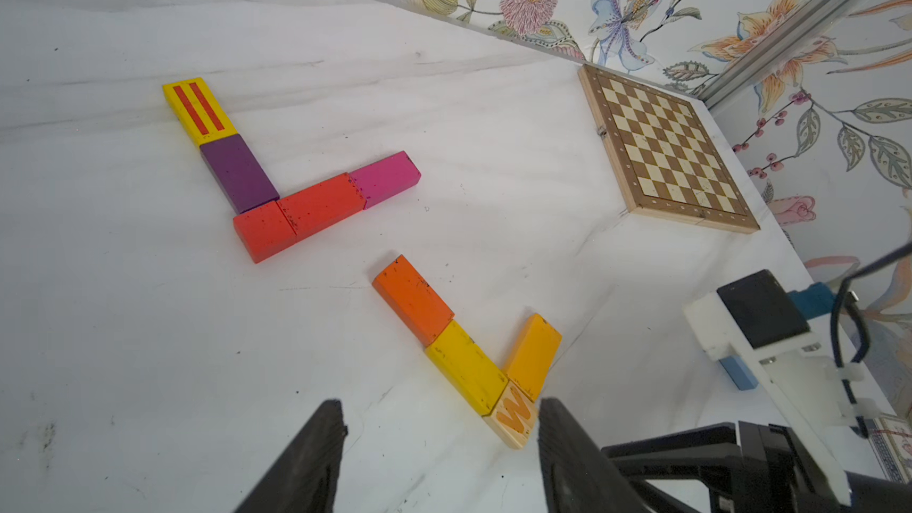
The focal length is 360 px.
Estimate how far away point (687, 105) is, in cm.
61.8
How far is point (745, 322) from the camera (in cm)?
17.2
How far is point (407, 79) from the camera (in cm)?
39.6
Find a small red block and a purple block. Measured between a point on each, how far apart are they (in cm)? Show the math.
Small red block: pixel (264, 230), depth: about 24.4 cm
Purple block: pixel (239, 174), depth: about 25.7 cm
Offset in the image plane: about 4.4 cm
Depth offset = 25.7 - 24.4 = 1.3 cm
Distance = sqrt(offset in the image plane^2 + depth offset^2) = sqrt(4.4^2 + 1.3^2) = 4.6 cm
